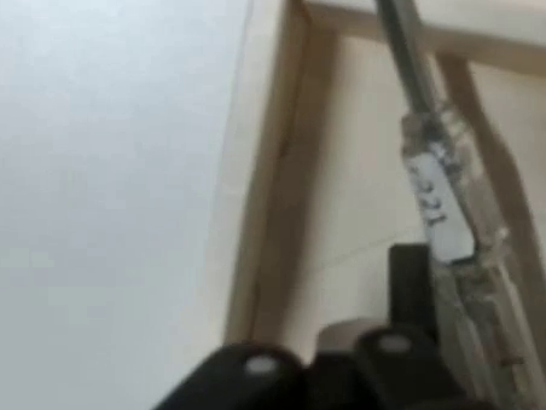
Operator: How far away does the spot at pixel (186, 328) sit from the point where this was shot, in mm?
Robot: 190
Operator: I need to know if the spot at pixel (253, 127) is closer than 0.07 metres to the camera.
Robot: No
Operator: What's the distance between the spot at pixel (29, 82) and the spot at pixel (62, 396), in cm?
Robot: 6.6
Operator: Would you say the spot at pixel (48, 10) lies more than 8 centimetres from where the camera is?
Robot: Yes
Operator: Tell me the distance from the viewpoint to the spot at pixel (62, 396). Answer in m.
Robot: 0.197
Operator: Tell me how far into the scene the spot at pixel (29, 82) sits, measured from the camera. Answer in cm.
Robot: 18.8
